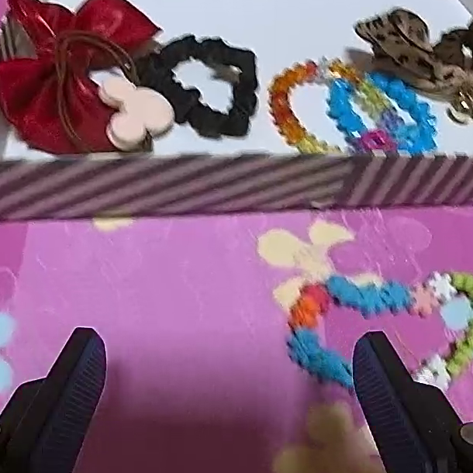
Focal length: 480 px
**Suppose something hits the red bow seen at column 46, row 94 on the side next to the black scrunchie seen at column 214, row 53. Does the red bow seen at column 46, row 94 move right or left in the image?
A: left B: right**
A

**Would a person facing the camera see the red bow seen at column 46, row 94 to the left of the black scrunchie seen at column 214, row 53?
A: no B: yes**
A

